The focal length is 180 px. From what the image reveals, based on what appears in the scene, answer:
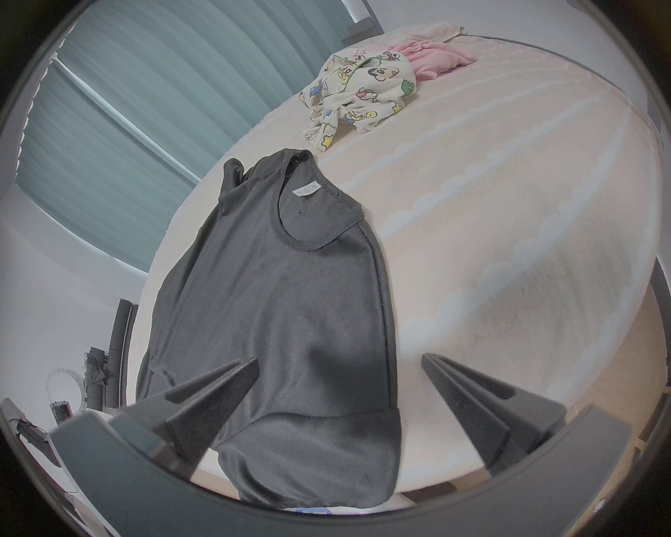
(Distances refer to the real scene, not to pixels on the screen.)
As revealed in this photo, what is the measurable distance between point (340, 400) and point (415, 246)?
109 millimetres

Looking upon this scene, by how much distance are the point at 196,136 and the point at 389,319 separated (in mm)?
1784

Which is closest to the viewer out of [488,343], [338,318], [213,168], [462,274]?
[488,343]

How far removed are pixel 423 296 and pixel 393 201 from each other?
8.4 cm

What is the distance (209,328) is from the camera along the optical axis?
0.635ft

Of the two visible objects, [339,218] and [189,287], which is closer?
[339,218]

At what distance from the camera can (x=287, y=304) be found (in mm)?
147

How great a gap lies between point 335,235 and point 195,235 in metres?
0.47

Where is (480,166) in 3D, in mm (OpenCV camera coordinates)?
(122, -86, 114)

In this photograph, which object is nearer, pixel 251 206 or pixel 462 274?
pixel 462 274

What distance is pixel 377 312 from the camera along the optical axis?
4.19 inches

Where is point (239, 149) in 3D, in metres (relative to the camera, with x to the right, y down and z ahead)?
(-0.431, -0.539, 0.672)

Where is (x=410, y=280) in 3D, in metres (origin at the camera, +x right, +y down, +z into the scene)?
(0.048, 0.007, 0.110)

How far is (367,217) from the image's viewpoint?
14.9 cm

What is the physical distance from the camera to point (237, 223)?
26.2 cm

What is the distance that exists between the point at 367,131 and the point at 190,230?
0.58m

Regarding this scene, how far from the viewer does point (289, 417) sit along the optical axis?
0.330 feet

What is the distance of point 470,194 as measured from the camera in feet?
0.36

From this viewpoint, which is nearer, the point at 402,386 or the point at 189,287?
the point at 402,386

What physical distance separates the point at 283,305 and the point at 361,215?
99mm

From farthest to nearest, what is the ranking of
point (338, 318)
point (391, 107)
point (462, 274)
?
point (391, 107), point (338, 318), point (462, 274)

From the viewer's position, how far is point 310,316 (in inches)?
5.10

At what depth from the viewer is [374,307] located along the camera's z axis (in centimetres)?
10.9
